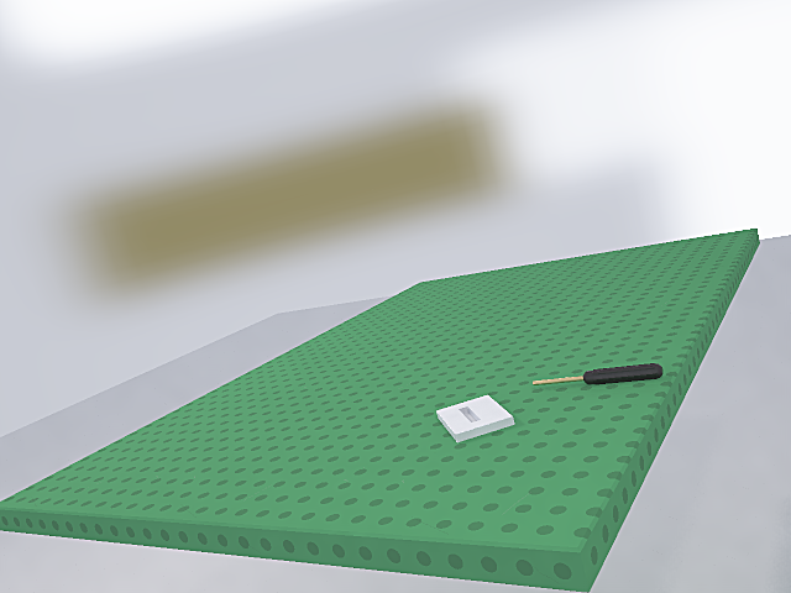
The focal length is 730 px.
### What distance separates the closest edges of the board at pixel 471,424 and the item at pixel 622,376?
45 mm.

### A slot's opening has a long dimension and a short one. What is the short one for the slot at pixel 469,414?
9 mm.

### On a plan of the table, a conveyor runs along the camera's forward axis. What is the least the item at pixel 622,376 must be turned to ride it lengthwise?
62°.

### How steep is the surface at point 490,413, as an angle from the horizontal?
0°.

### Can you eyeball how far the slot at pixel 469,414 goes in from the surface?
6 mm.

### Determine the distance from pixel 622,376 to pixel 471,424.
149 mm.

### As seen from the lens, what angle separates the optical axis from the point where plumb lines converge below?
81°.

